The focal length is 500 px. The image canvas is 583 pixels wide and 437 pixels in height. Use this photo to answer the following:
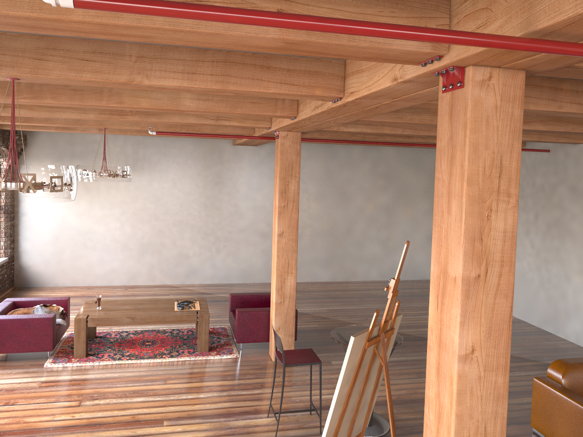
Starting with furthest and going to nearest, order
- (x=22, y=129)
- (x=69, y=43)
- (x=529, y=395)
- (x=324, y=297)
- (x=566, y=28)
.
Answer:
(x=324, y=297)
(x=22, y=129)
(x=529, y=395)
(x=69, y=43)
(x=566, y=28)

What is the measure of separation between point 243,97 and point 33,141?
23.2 feet

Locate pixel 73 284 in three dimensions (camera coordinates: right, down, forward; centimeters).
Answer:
(-456, 188, 1055)

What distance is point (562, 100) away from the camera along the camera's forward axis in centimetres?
413

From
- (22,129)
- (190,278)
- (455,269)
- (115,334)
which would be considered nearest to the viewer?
(455,269)

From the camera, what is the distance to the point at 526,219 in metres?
9.05

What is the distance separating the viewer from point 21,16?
6.30 ft

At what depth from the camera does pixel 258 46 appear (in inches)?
89.7

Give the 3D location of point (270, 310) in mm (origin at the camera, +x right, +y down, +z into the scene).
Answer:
(-287, 1602, 6977)

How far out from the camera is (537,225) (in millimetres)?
8788

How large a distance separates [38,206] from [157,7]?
1010 centimetres

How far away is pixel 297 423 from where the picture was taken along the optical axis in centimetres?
514

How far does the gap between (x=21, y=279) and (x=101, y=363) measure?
4.95m

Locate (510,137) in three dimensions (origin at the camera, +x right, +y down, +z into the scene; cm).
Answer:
(104, -27, 238)

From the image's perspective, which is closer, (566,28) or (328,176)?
(566,28)

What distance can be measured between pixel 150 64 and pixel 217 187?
7.77 m

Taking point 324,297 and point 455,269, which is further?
point 324,297

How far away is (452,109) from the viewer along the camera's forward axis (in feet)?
8.10

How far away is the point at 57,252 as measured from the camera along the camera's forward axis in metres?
10.5

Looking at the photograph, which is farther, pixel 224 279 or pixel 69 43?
pixel 224 279

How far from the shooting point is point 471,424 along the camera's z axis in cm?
242

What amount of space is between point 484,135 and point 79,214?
9.75 metres

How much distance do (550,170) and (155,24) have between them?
26.7 ft
